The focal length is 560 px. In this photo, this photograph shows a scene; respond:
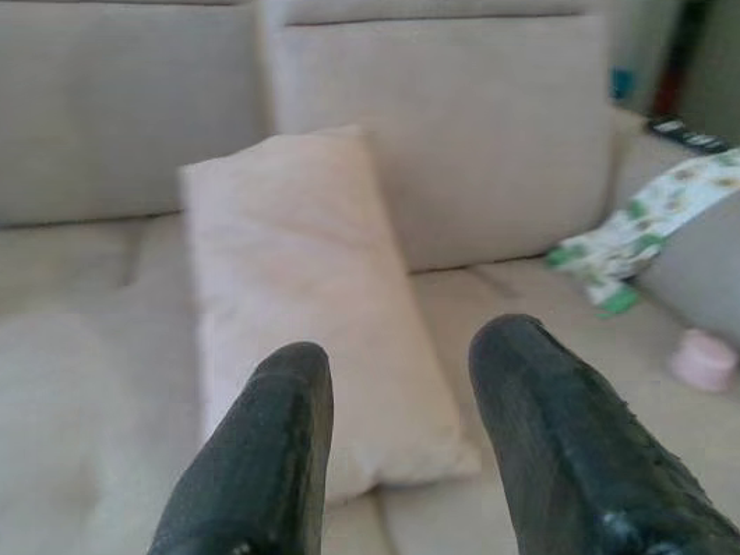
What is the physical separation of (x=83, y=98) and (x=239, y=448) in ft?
3.739

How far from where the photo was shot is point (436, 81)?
889 millimetres

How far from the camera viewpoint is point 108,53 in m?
1.007

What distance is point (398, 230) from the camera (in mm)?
919

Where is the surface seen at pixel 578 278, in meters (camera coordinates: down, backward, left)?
(0.003, -0.946, -0.346)

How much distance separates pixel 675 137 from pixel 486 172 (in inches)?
15.35

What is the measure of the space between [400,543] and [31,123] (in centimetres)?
96.3

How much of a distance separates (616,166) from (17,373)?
40.97 inches

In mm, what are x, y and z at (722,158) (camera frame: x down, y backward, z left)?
(-199, -966, -591)

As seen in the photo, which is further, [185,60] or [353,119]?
[185,60]

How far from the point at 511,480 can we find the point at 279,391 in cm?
3.8

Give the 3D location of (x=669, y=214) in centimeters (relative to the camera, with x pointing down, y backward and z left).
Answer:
(-10.2, -93.4, -48.7)

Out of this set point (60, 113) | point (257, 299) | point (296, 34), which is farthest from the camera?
point (60, 113)

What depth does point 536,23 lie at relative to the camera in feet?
3.042

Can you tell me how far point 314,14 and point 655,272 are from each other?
2.226ft

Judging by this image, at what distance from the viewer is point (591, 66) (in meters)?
0.971

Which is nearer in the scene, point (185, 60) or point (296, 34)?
point (296, 34)

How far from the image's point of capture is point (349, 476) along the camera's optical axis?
0.530 m

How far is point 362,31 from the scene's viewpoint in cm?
85.2

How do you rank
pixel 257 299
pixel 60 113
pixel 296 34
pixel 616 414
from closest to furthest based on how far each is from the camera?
1. pixel 616 414
2. pixel 257 299
3. pixel 296 34
4. pixel 60 113

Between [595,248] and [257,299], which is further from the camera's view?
[595,248]

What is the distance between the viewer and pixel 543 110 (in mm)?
951

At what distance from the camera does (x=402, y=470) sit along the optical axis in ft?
1.778
